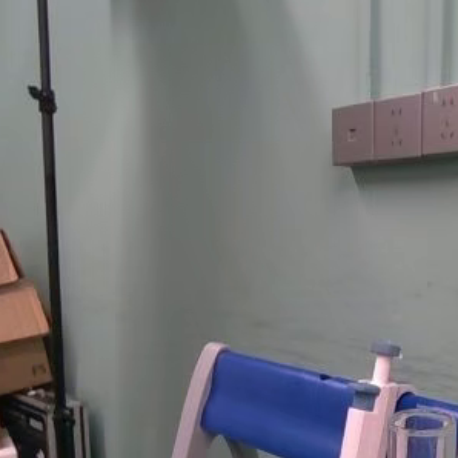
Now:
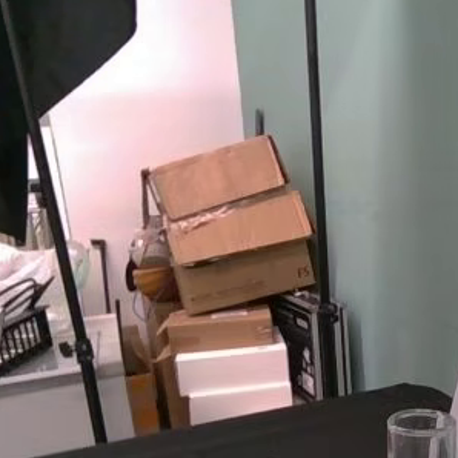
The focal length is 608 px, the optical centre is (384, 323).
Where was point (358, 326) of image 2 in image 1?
[101, 424]
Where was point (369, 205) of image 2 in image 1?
[111, 305]
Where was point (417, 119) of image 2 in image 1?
[158, 231]
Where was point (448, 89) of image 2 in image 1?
[185, 210]
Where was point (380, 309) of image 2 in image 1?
[123, 407]
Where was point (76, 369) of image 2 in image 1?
out of view
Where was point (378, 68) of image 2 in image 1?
[121, 180]
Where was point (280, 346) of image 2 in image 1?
[8, 451]
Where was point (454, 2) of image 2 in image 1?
[190, 137]
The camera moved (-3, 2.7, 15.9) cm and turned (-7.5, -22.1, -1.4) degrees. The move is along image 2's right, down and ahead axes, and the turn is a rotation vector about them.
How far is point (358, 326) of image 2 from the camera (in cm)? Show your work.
Same point in image 1: (101, 424)
Lens distortion: small
Corrected for the turn = (101, 424) rotated by (7.5, 22.1, 1.4) degrees = (354, 334)
Parallax in y = 334 - 326 = 8 px, too small to triangulate
Depth ≈ 171.3 cm
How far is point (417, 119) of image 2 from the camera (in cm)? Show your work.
Same point in image 1: (158, 231)
Lens distortion: small
Corrected for the turn = (158, 231) rotated by (7.5, 22.1, 1.4) degrees = (403, 153)
Parallax in y = 153 - 119 = 34 px
Pixels from centre = 153 - 323 = -170 px
Depth = (focal length × move down - pixels from centre × move ahead) / parallax = (608 × 2.7 - (-170) × 15.9) / 34 = (1641.6 - (-2703)) / 34 = 4344.6 / 34 = 127.8 cm
